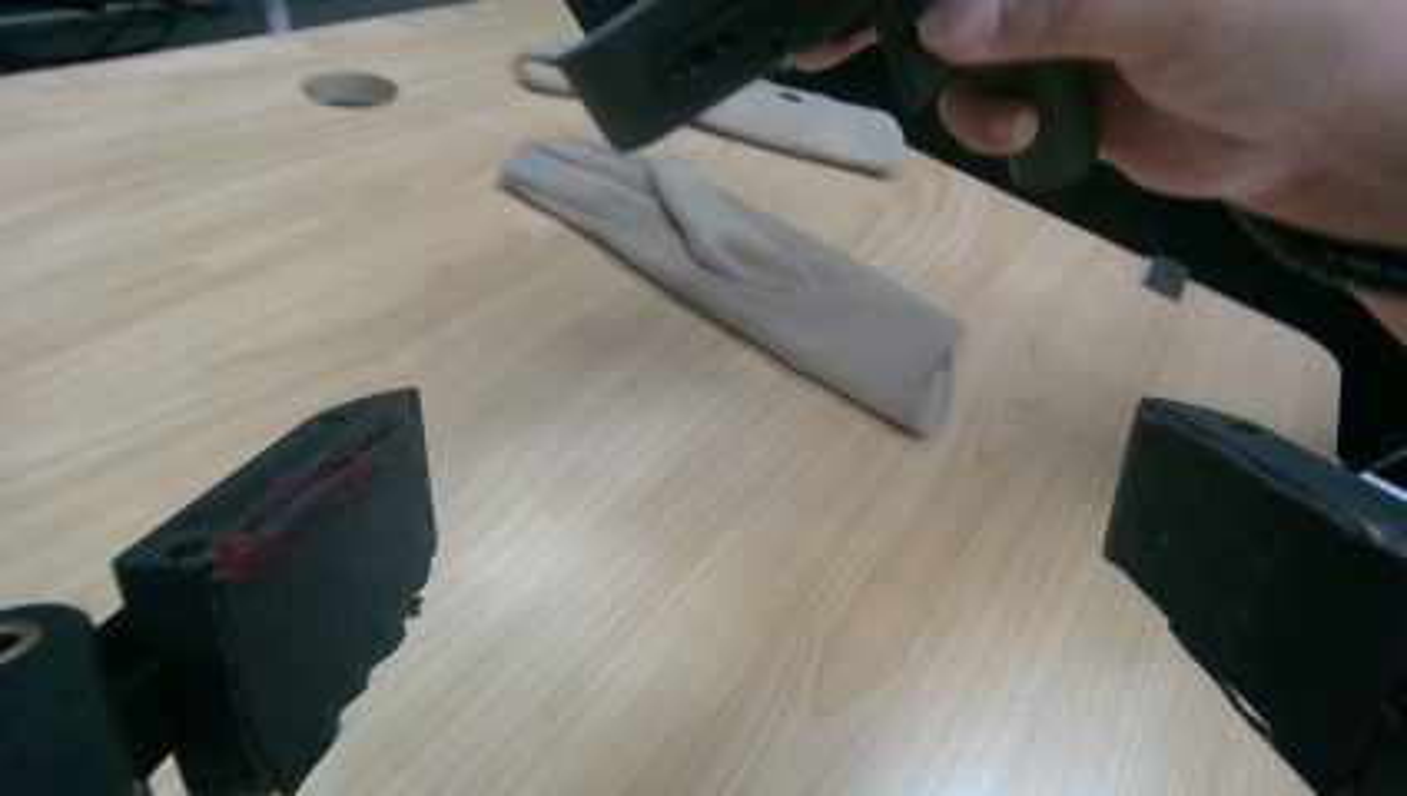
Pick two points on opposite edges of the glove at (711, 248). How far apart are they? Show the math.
True size ≈ 23.3 cm
Edges: (533, 146), (948, 383)
Size in the image = √((948 − 533)² + (383 − 146)²) = 478 px
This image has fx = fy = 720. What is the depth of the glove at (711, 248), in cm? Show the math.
Distance = focal length × true size ÷ size in the image = 720 × 23.3 ÷ 478 = 35.1 cm
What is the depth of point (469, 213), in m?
0.339
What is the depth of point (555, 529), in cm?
22.6
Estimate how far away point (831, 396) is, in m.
0.295
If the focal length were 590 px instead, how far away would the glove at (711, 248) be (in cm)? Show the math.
Distance = focal length × true size ÷ size in the image = 590 × 23.3 ÷ 478 = 28.8 cm
